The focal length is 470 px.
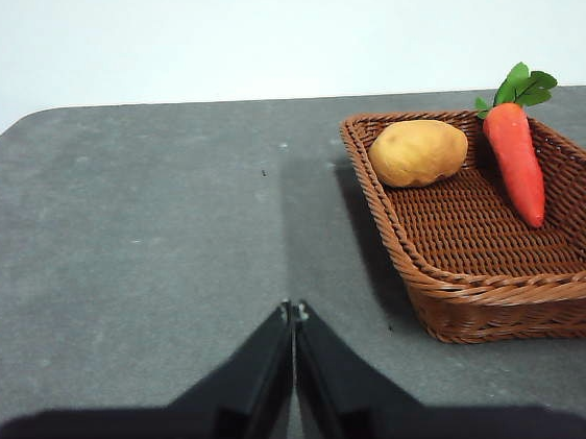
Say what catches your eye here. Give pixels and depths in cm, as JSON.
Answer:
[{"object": "wicker basket", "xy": [442, 315], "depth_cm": 27.3}]

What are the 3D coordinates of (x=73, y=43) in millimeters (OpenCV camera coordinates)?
(-311, -250, 675)

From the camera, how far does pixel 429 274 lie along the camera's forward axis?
251mm

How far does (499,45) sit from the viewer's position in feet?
2.413

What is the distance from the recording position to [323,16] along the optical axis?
0.687 metres

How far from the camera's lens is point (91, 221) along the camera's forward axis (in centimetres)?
42.7

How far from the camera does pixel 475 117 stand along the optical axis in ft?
1.609

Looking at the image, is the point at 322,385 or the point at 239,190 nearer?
the point at 322,385

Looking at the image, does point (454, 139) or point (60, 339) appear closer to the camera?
point (60, 339)

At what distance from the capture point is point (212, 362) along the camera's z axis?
0.286 meters

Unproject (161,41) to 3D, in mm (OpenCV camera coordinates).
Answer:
(-189, -256, 684)

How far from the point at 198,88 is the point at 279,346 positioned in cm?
67.4

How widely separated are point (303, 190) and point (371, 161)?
3.00 inches

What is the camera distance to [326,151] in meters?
0.563

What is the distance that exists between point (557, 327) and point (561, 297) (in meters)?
0.055

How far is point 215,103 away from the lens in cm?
73.0

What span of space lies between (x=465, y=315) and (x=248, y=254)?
177mm

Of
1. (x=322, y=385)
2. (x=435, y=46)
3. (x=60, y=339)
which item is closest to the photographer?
(x=322, y=385)
